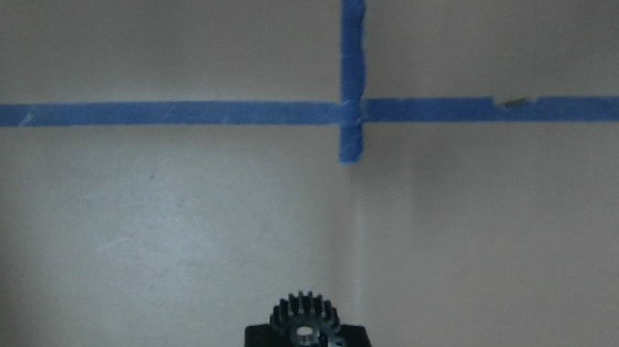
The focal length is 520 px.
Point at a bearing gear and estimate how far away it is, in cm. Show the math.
Location: (305, 323)
Endpoints: (277, 337), (339, 324)
Size in pixels = √((339 − 277)² + (337 − 324)²) = 63 px
Real size ≈ 1.8 cm
Depth = focal length × real size ÷ size in pixels = 520 × 1.8 ÷ 63 = 14.9 cm
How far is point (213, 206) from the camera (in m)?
0.23
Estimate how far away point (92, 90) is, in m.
0.22
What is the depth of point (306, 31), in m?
0.20
